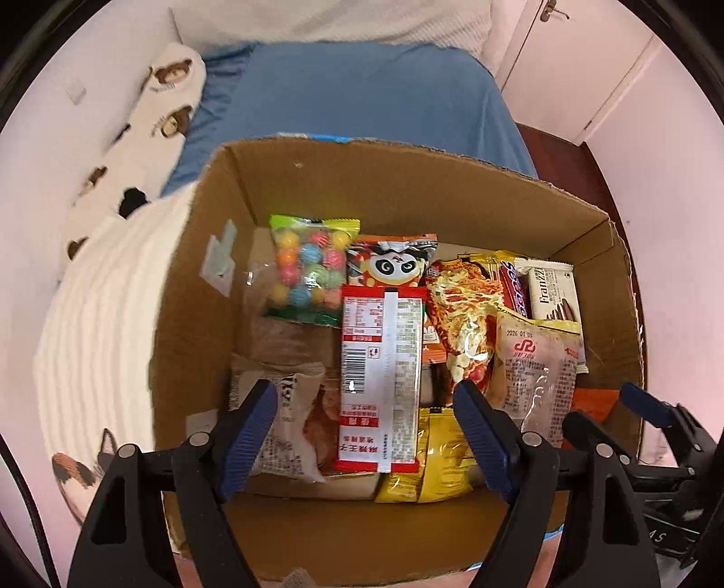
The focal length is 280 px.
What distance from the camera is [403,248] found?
21.1 cm

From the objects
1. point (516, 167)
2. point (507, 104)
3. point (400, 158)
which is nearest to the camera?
point (400, 158)

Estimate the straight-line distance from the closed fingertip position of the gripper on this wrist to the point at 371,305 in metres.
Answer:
0.07

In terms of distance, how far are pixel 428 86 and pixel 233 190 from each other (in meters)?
1.00

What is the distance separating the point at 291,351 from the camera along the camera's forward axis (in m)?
0.20

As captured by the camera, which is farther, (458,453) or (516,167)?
(516,167)

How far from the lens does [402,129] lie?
70.2 centimetres

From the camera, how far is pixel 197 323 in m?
0.14

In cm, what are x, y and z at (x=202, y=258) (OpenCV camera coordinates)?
(-9.3, -2.9, 14.1)

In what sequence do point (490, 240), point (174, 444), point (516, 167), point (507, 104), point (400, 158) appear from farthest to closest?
1. point (507, 104)
2. point (516, 167)
3. point (490, 240)
4. point (400, 158)
5. point (174, 444)

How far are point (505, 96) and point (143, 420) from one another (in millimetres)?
2129

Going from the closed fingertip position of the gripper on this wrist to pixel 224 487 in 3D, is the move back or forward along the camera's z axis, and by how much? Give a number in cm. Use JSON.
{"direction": "back", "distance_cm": 7.2}

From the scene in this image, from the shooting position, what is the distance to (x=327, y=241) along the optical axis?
7.97 inches

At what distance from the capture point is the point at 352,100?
730mm

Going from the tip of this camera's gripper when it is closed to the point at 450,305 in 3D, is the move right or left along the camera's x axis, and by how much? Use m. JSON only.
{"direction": "right", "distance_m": 0.066}

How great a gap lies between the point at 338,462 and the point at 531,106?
2156 millimetres

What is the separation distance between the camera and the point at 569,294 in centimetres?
20.6

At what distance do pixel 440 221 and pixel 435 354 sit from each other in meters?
0.11

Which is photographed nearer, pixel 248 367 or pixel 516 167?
pixel 248 367

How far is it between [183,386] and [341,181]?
16.1cm

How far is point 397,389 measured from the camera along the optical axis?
0.17 metres

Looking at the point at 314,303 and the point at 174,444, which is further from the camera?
the point at 314,303

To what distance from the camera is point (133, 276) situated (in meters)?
0.22

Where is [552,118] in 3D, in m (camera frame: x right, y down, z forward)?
(1.370, -1.370, 1.270)

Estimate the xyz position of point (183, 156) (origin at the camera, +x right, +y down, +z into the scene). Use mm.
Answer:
(-594, -506, 673)

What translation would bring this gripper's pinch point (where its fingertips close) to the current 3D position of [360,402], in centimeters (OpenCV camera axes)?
(0.0, 2.6, 4.3)

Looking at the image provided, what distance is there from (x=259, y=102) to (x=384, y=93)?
439mm
